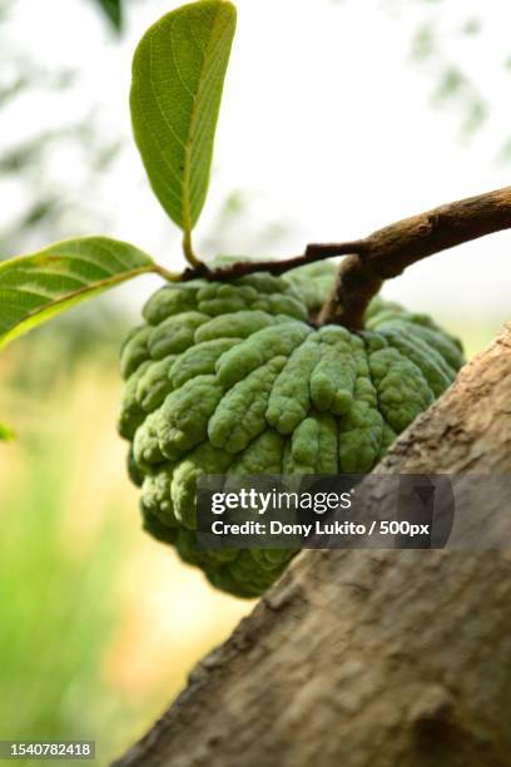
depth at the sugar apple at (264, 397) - 31.5 cm
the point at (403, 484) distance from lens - 26.4 cm
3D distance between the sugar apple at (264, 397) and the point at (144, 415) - 3.3 cm
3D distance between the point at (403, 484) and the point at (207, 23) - 11.1 cm
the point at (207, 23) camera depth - 30.4 cm
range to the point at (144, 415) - 33.3 cm
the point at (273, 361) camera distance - 32.2 cm
